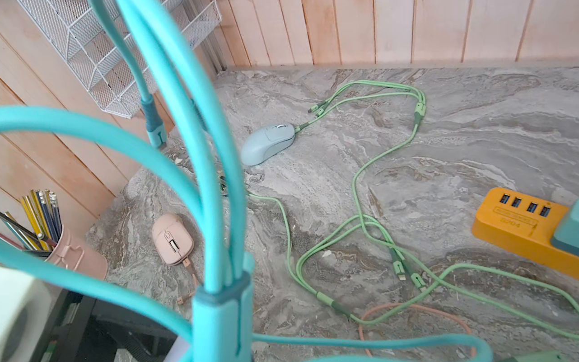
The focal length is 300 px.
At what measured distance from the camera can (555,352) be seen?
0.987ft

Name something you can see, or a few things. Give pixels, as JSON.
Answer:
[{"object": "teal cable", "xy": [215, 210]}]

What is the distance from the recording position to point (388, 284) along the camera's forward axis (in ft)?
1.26

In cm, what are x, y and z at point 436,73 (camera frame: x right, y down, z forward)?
(23.8, -16.8, 58.3)

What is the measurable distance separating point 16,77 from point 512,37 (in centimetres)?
83.6

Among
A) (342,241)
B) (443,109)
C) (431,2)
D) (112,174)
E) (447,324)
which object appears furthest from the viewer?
(112,174)

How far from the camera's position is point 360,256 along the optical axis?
0.41 meters

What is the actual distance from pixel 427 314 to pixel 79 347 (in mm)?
338

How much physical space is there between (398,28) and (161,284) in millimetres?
596

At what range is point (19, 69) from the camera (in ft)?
1.53

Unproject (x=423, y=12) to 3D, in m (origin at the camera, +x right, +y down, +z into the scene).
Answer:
(0.217, -0.265, 0.581)

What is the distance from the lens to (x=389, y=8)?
59.6cm

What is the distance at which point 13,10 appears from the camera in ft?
1.45

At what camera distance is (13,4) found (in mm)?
441

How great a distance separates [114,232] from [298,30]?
1.865ft

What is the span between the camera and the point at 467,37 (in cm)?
58.3

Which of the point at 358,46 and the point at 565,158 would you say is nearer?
the point at 565,158

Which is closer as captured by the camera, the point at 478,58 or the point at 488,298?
the point at 488,298
